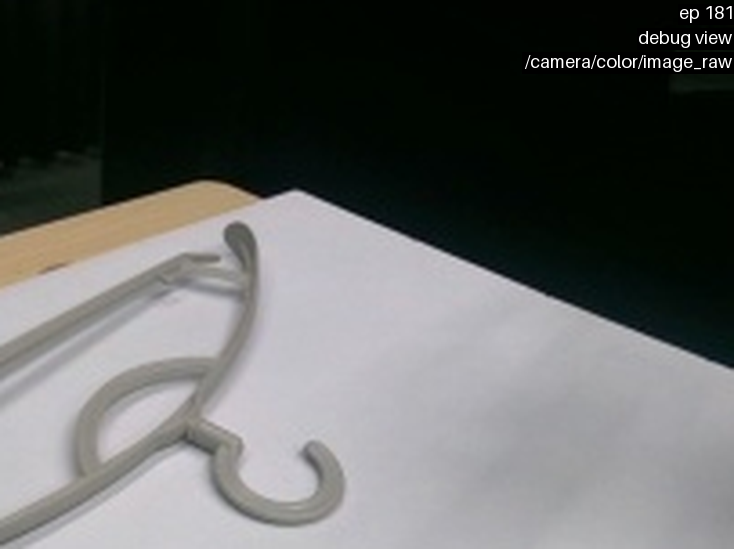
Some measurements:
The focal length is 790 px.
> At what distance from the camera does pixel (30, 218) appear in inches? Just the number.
85.6
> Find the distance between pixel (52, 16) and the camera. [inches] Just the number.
91.5
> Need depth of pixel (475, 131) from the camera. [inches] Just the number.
46.1
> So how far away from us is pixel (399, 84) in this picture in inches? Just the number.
48.7
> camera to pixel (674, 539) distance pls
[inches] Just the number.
15.9
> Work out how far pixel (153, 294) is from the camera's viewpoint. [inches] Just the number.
20.1
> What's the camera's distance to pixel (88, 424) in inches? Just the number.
14.6
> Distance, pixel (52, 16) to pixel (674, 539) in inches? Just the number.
94.1
